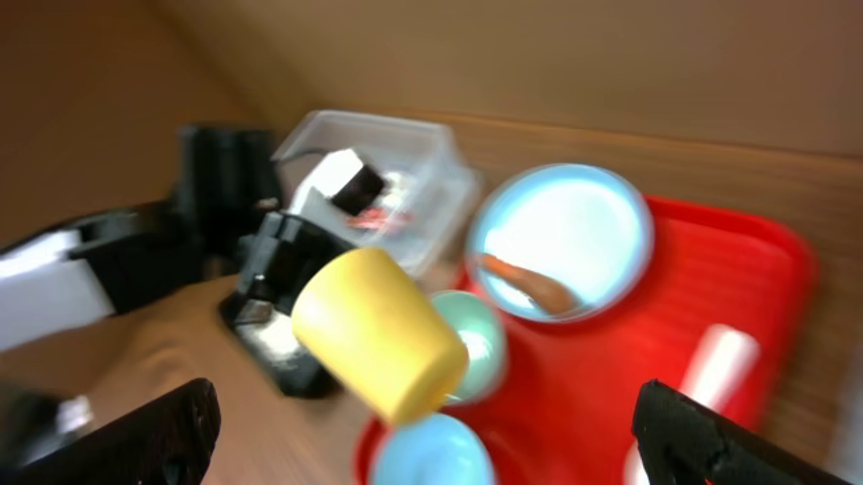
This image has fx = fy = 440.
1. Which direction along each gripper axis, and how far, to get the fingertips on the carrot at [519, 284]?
right: 94mm, down: 159mm, forward: 325mm
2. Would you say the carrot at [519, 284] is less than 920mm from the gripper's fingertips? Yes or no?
yes
